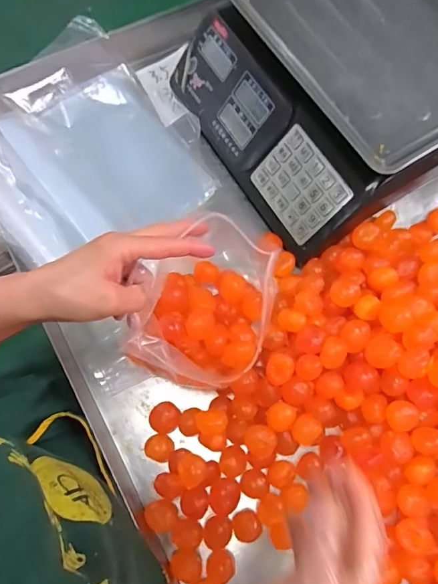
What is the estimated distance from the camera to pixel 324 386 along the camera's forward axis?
425 mm

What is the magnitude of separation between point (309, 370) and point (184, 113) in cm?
40.7

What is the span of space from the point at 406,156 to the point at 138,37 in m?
0.418

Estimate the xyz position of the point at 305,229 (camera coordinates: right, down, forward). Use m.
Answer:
(0.106, -0.071, 0.503)

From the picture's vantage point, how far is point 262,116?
52.7 centimetres

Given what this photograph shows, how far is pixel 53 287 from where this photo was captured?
1.023ft

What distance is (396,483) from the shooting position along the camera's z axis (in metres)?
0.402

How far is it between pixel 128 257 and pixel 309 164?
0.895 feet

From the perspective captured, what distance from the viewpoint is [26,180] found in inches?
22.50

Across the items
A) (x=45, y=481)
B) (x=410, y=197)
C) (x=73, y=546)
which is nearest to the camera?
(x=73, y=546)

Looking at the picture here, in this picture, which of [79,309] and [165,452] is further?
[165,452]

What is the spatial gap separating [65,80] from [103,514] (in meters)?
0.569

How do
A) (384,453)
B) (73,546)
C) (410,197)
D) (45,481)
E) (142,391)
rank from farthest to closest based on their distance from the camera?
1. (410,197)
2. (142,391)
3. (384,453)
4. (45,481)
5. (73,546)

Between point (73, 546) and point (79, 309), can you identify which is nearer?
point (73, 546)

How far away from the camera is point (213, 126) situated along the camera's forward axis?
1.894ft

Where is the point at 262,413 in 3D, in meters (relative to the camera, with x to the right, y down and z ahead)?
(0.049, 0.137, 0.436)

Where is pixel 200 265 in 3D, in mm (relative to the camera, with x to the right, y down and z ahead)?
(-21, -27, 494)

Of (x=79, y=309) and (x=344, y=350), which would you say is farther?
(x=344, y=350)

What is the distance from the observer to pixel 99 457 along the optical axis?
0.389 meters

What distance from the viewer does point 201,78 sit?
1.902ft

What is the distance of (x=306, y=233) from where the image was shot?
0.502 metres

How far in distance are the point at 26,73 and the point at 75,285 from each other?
1.355 feet

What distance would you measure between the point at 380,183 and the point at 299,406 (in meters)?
0.259
